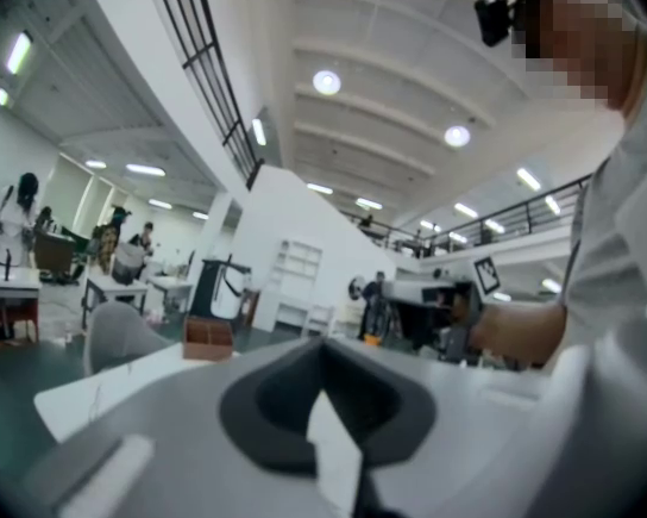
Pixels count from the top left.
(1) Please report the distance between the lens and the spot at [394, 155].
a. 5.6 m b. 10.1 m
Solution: a. 5.6 m
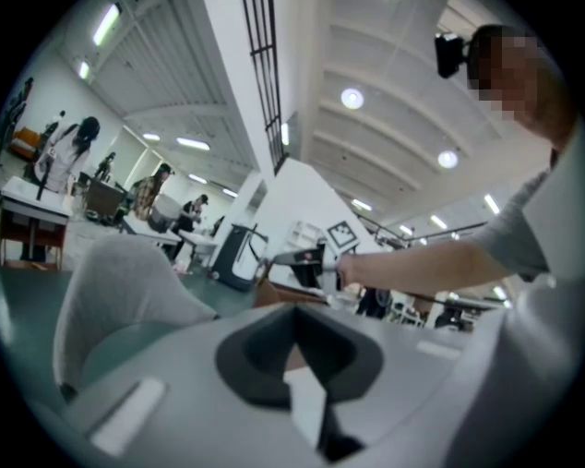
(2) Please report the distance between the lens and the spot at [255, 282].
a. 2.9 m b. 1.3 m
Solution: a. 2.9 m
